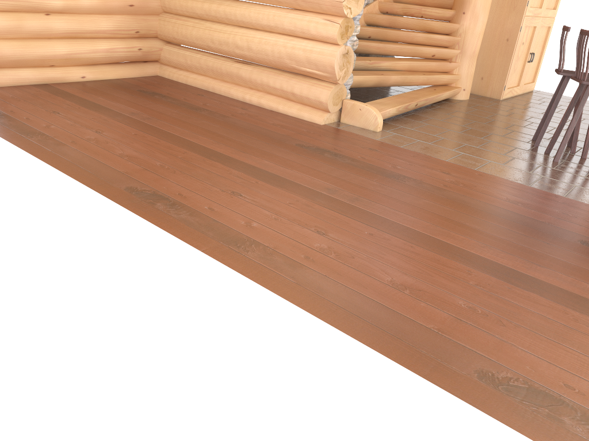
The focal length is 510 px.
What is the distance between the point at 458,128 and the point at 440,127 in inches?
9.6

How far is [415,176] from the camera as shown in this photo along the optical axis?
4.57m

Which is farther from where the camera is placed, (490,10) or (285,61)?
(490,10)

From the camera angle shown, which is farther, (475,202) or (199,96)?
(199,96)

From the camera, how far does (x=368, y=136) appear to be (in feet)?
18.5

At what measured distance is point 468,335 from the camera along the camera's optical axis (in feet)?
8.21

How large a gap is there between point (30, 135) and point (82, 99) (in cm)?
146

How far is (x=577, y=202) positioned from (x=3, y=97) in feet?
19.2

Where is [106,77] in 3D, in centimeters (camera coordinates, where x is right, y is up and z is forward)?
(-255, 194, 692)

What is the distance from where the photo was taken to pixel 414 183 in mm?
4404

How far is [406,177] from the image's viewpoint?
14.8 feet

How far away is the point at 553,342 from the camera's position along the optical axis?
2.52m

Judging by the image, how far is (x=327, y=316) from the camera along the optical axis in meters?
2.53

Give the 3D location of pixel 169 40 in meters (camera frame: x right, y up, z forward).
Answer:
(-1.78, 2.58, 7.29)

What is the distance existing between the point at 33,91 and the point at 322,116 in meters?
3.39

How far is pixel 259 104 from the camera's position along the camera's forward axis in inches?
251

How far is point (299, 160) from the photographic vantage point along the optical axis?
15.3ft

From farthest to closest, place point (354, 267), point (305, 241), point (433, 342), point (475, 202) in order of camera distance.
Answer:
point (475, 202)
point (305, 241)
point (354, 267)
point (433, 342)

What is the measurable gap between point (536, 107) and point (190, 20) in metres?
5.59

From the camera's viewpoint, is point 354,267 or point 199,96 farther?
point 199,96

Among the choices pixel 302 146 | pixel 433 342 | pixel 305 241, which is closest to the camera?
pixel 433 342

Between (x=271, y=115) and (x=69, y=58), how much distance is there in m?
2.72

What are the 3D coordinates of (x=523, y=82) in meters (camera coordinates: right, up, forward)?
(4.12, 2.48, 9.17)
